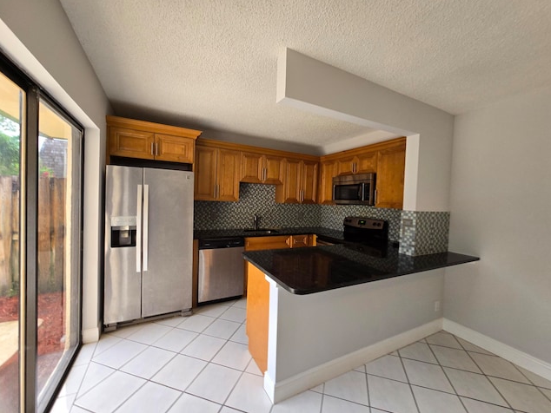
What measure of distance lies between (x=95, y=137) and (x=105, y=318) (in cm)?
181

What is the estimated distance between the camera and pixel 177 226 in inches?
102

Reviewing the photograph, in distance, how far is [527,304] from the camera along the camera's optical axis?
6.43 ft

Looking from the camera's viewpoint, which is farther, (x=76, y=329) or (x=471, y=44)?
(x=76, y=329)

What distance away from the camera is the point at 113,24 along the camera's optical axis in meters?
1.32

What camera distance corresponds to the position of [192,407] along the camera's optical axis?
148 centimetres

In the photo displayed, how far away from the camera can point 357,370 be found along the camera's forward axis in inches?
73.4

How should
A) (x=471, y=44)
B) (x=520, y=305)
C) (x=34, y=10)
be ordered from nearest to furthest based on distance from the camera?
(x=34, y=10)
(x=471, y=44)
(x=520, y=305)

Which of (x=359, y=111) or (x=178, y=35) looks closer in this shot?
(x=178, y=35)

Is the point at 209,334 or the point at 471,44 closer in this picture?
the point at 471,44

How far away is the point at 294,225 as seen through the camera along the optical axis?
427cm

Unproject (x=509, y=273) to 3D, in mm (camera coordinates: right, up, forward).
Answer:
(2198, -632, 2066)

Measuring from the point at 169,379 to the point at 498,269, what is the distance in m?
3.10

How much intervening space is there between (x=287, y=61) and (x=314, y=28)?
0.81ft

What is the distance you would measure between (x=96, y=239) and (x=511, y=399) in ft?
11.9

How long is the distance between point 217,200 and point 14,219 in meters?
2.31

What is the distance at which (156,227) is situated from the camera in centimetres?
247

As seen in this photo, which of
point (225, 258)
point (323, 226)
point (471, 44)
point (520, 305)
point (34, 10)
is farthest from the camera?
point (323, 226)

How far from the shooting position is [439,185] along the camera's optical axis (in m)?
2.41

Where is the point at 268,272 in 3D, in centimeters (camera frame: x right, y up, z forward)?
(-4, -46, 152)

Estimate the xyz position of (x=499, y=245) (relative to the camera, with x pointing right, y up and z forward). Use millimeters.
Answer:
(2164, -373, 2128)

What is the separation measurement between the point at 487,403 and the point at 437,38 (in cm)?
249

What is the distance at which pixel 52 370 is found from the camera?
1.65 meters
